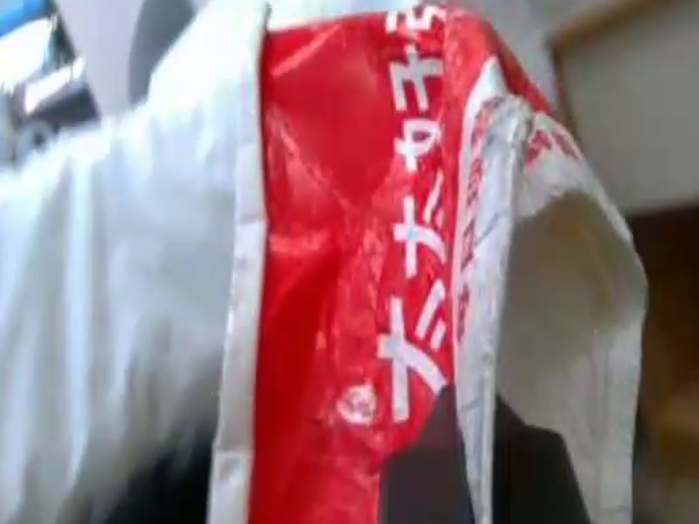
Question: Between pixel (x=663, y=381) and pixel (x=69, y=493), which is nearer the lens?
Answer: pixel (x=69, y=493)

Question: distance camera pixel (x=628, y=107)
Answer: 25.2 inches

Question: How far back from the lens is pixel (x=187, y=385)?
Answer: 22.1 inches

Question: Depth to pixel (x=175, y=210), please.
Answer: 22.8 inches

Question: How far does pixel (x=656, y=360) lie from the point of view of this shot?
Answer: 29.8 inches

